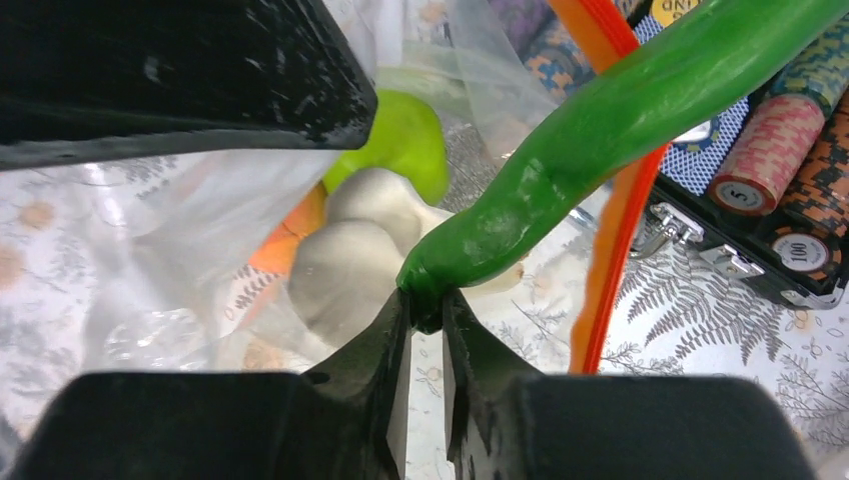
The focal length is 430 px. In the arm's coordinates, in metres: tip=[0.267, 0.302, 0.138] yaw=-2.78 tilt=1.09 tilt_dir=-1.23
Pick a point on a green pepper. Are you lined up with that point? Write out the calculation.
Green pepper: at (723, 49)
Going straight down, the gripper lands at: (426, 298)
Gap right in the picture ≈ 0.056 m
Gap up in the picture ≈ 0.040 m
Picture right, in the arm's axes = (cos(yaw), sin(yaw)) = (cos(-2.78), sin(-2.78)) = (-0.935, -0.354)
Picture up, in the arm's axes = (-sin(yaw), cos(yaw)) = (0.354, -0.935)
Move = gap right · picture right + gap up · picture up = 0.056 · (-0.935, -0.354) + 0.040 · (0.354, -0.935) = (-0.038, -0.057) m
Goal = tip + move = (0.267, 0.302) + (-0.038, -0.057) = (0.229, 0.245) m
Length of the move = √((-0.038)² + (-0.057)²) = 0.069 m
Lined up (within 0.02 m)? 0.069 ≥ 0.02, so no
